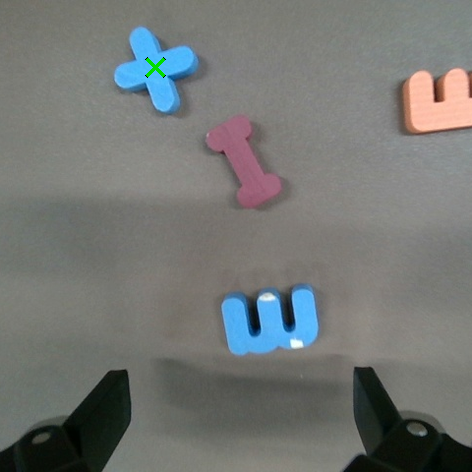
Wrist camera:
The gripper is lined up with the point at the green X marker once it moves 3 centimetres left and 12 centimetres up.
